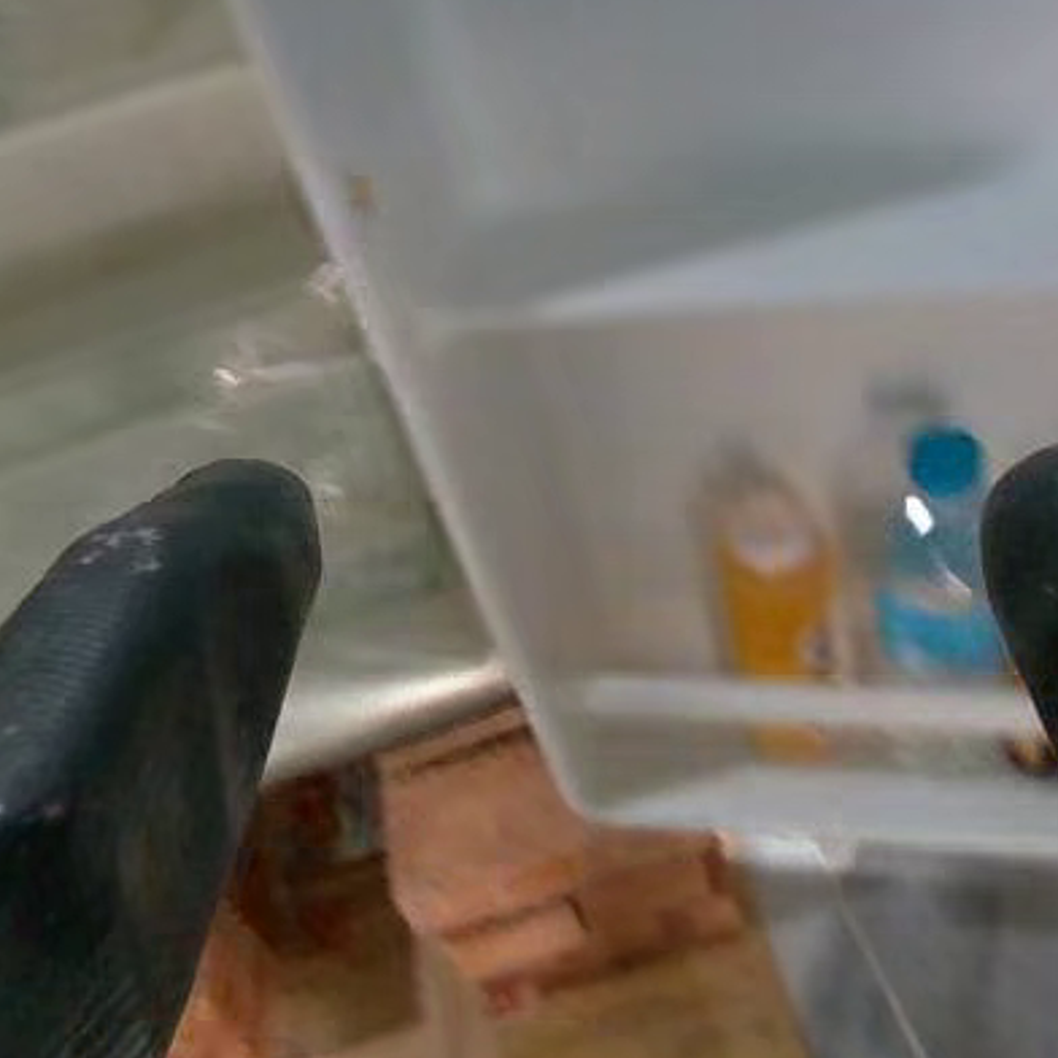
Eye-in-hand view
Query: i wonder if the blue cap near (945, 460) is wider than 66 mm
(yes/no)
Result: no
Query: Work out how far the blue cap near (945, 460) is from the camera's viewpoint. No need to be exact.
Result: 456 mm
